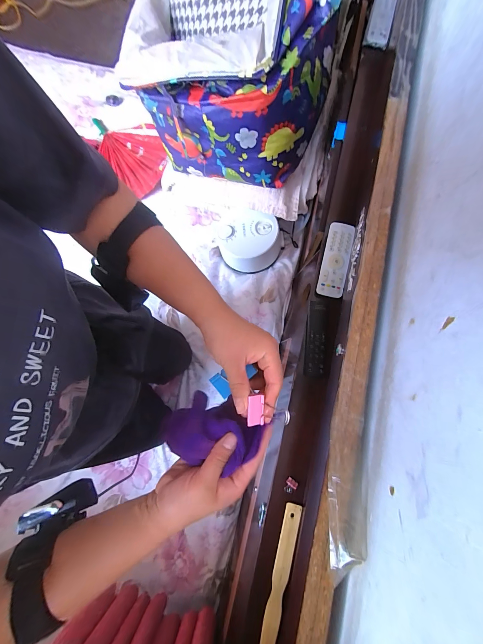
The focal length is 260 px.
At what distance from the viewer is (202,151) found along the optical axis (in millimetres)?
690

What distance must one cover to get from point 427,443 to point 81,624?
0.771m

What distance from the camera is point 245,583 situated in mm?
645

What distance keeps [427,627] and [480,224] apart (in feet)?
1.066

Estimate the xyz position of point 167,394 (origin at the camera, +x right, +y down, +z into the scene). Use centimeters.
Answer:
(-21.7, 22.5, 81.2)

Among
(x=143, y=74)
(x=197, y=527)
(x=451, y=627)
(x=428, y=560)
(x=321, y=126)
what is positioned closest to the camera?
(x=451, y=627)

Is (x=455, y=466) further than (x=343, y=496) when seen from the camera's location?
No

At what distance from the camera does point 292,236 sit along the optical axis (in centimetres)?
86.8

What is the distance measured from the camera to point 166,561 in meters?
0.729

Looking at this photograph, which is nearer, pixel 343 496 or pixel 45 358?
pixel 45 358

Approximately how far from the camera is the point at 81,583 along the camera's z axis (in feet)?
0.791

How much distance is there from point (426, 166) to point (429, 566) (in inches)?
18.52

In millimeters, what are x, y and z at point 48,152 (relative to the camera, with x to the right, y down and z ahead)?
(-151, -133, 232)

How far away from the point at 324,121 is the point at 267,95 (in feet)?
1.360

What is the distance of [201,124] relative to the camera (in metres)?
0.626

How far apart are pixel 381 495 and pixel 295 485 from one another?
8.58 inches

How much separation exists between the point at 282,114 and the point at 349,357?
21.61 inches

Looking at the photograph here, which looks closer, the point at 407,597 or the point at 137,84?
the point at 407,597

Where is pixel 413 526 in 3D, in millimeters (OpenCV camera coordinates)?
(154, 182, 211)

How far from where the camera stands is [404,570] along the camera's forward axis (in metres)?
0.207

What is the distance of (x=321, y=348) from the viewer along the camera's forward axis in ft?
1.662

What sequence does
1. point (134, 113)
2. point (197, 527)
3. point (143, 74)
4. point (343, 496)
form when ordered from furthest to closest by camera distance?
point (134, 113), point (197, 527), point (143, 74), point (343, 496)

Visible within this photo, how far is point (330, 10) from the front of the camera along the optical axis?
49.0 centimetres
